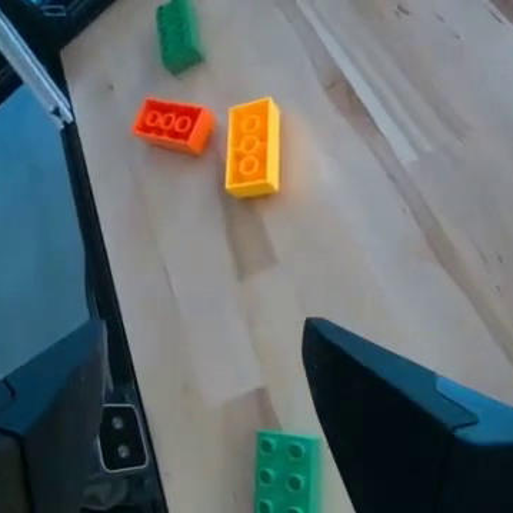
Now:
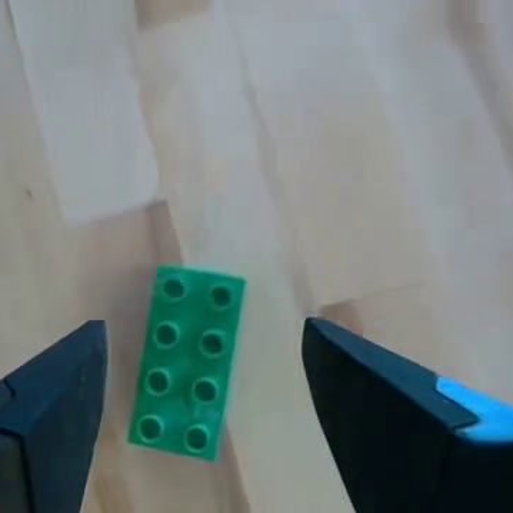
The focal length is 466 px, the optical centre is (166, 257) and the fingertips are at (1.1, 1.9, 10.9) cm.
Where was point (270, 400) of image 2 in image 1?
out of view
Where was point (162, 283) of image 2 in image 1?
[260, 443]
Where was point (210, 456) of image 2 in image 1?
out of view
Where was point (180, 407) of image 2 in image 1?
out of view
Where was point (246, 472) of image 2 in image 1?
out of view
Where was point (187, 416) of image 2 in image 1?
out of view
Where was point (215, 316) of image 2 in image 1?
[292, 464]
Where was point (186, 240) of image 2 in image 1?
[280, 412]
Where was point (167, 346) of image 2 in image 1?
[267, 484]
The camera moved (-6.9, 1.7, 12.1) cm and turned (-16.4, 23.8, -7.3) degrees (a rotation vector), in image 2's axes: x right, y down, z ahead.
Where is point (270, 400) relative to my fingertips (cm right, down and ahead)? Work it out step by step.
In image 1: out of view, so can't triangulate
Estimated depth ≈ 17.4 cm
Right of the camera = (x − centre x) × depth ÷ focal length = (270 − 166) × 17.4 ÷ 466 = 3.9 cm
Down from the camera = (y − centre y) × depth ÷ focal length = (400 − 257) × 17.4 ÷ 466 = 5.3 cm
Offset = (right, down, depth) − fingertips = (3.9, 5.3, 17.4) − (1.1, 1.9, 10.9) = (2.8, 3.4, 6.5) cm
Between the fingers? no
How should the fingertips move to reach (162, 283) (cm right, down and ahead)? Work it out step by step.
In image 1: (260, 443)
Lens distortion: small
Without the rotation = (260, 443) rotated by (16.4, -23.8, 7.3) degrees = (48, 298)
Parallax in x = 48 − 162 = -114 px
Pixels from centre = 48 − 166 = -118 px
Depth = (focal length × move right − pixels from centre × move ahead) ÷ parallax = (466 × (-6.9) − (-118) × 12.1) ÷ (-114) = (-3215.4 − (-1427.8)) ÷ (-114) = -1787.6 ÷ (-114) = 15.7 cm
Right of the camera = (x − centre x) × depth ÷ focal length = (162 − 166) × 15.7 ÷ 466 = -0.1 cm
Down from the camera = (y − centre y) × depth ÷ focal length = (283 − 257) × 15.7 ÷ 466 = 0.9 cm
Offset = (right, down, depth) − fingertips = (-0.1, 0.9, 15.7) − (1.1, 1.9, 10.9) = (-1.2, -1.0, 4.8) cm
Between the fingers? no
